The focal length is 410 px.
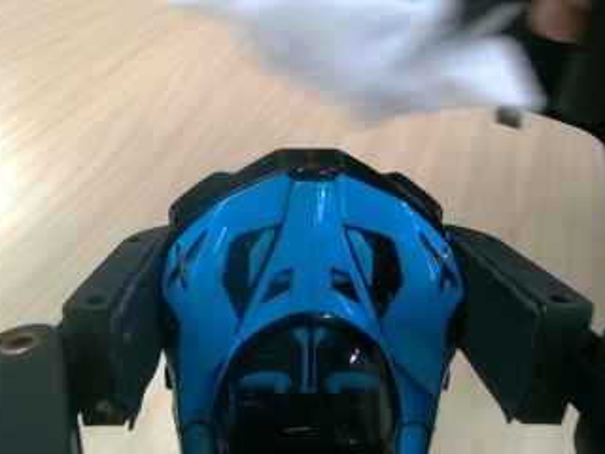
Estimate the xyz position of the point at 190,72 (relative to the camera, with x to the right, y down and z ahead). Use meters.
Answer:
(-0.100, -0.137, 0.356)

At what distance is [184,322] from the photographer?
3.10 inches

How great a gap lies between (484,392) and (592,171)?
24.5 centimetres

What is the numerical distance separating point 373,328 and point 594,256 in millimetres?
296

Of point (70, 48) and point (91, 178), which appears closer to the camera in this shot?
point (91, 178)

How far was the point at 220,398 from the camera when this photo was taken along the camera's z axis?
0.251ft

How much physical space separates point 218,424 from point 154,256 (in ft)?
0.115

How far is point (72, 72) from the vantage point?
12.93 inches

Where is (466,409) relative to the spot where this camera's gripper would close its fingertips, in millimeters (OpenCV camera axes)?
(84, 86, 103)

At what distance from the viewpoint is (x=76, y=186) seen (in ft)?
0.844

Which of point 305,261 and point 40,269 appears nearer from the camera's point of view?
point 305,261

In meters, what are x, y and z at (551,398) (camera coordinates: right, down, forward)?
(0.042, 0.029, 0.073)

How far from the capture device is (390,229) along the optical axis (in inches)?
3.19

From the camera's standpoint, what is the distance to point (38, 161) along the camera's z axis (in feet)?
0.866

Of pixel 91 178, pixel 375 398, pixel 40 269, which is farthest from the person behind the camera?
pixel 91 178

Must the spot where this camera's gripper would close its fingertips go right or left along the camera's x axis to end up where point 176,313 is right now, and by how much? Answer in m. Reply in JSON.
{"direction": "left", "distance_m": 0.025}

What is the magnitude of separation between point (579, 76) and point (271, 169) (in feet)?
0.509

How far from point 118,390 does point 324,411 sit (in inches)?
1.43

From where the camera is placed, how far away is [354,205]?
0.080m

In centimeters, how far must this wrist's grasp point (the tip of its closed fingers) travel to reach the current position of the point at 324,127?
24.4

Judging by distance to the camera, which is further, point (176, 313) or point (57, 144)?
point (57, 144)

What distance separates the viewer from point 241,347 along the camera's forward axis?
0.076 metres

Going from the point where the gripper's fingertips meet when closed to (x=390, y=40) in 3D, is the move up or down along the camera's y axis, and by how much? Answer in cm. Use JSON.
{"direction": "up", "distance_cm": 4.7}

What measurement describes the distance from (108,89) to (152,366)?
308 millimetres

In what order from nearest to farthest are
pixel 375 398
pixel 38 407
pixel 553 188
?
pixel 38 407 < pixel 375 398 < pixel 553 188

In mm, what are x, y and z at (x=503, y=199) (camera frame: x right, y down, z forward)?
(151, -21, 324)

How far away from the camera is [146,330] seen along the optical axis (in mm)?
78
